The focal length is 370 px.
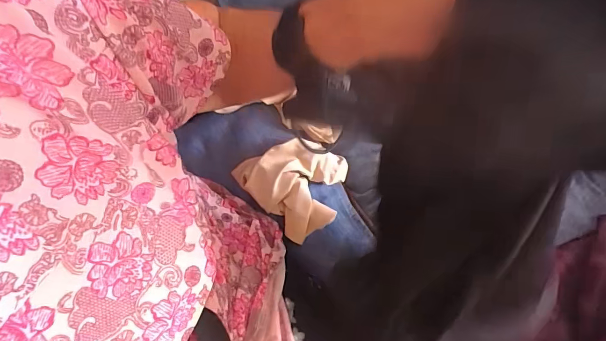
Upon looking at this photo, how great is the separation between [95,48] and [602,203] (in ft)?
1.793

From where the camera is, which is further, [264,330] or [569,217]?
[569,217]

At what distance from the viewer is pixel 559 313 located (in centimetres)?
38.1

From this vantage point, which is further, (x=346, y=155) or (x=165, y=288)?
(x=346, y=155)

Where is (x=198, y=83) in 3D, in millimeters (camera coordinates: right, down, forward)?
(-86, -71, 302)

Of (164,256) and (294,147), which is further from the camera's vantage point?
(294,147)

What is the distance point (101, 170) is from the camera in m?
0.200

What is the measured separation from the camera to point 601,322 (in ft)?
1.168

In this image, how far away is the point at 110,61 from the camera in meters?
0.204

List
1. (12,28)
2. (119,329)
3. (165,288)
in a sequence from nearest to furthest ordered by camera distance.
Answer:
1. (12,28)
2. (119,329)
3. (165,288)

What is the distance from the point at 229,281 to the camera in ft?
1.181

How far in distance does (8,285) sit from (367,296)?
216 millimetres

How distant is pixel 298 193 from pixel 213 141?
13.1cm

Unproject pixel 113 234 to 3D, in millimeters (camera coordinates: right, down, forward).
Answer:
(-106, 36, 207)

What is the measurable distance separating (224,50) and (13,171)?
181mm

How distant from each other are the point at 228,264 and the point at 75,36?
0.831 feet

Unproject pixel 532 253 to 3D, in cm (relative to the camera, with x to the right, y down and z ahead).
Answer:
(15.9, 5.7, 25.6)

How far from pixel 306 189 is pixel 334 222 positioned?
0.189ft

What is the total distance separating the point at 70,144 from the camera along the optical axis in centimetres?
18.4

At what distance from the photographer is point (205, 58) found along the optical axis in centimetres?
28.9

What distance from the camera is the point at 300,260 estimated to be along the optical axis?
1.399 feet

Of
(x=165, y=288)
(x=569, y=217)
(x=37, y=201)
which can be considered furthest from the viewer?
(x=569, y=217)

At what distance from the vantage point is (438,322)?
0.254m
